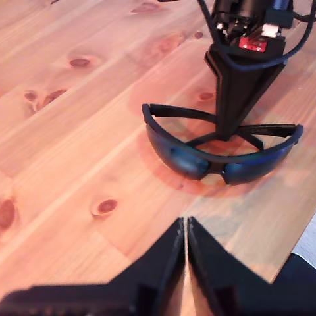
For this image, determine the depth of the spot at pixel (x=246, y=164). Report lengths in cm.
22.7
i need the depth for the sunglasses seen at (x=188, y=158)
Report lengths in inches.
9.2
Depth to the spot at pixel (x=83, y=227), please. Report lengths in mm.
251
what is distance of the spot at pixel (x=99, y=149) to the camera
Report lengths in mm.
290
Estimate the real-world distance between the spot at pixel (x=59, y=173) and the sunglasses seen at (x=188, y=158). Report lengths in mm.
123
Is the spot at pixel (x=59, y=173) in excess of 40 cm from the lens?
No.
